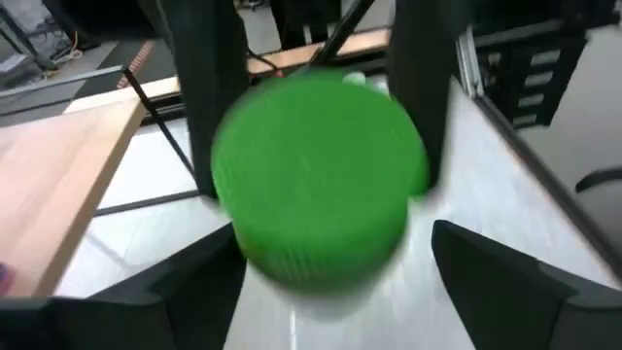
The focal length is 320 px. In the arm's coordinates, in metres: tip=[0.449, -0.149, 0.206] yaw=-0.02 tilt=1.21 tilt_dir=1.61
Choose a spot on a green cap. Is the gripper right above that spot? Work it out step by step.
Green cap: at (319, 180)
Spot straight below the gripper: (342, 232)
Gap right in the image ≈ -0.001 m
Gap up in the image ≈ -0.025 m, ignoring height (the point only appears above the landing spot because of the viewpoint)
Image right, in the arm's axes = (cos(yaw), sin(yaw)) = (cos(-0.02), sin(-0.02)) = (1.000, -0.020)
Image up, in the arm's axes = (-sin(yaw), cos(yaw)) = (0.020, 1.000)
Move = gap right × image right + gap up × image up = -0.001 × (1.000, -0.020) + (-0.025) × (0.020, 1.000) = (-0.002, -0.025) m
New position = tip + move = (0.449, -0.149) + (-0.002, -0.025) = (0.447, -0.174) m
Length of the move = √((-0.002)² + (-0.025)²) = 0.025 m
Lined up (within 0.02 m)? 0.025 ≥ 0.02, so no
